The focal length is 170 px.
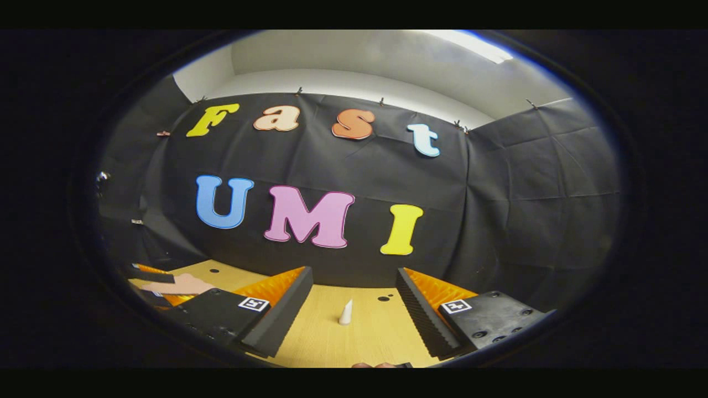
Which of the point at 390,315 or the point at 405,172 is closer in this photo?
the point at 390,315

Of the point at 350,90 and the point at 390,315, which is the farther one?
the point at 350,90

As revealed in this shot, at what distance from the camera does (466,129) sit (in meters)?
0.809

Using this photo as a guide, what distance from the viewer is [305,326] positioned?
434mm

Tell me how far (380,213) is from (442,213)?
348mm

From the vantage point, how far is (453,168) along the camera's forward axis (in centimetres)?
78.4

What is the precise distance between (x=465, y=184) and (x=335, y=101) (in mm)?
899

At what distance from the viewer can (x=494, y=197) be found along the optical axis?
25.47 inches

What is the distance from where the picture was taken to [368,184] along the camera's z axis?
729 mm

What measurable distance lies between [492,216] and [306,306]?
1.045 m

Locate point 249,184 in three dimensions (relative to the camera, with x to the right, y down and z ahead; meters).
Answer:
(-0.483, -0.143, 0.644)

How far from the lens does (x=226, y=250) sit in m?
0.664

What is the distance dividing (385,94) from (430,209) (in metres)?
0.885

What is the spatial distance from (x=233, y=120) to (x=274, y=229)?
736 millimetres

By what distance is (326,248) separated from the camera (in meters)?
0.728

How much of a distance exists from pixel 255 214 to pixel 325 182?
36.5 cm

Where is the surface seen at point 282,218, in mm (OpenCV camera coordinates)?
(-314, 31, 684)

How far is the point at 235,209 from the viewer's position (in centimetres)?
64.0

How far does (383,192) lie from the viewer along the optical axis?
0.739 meters

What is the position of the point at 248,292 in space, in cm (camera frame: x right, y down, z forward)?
(-7.1, 6.1, 8.0)
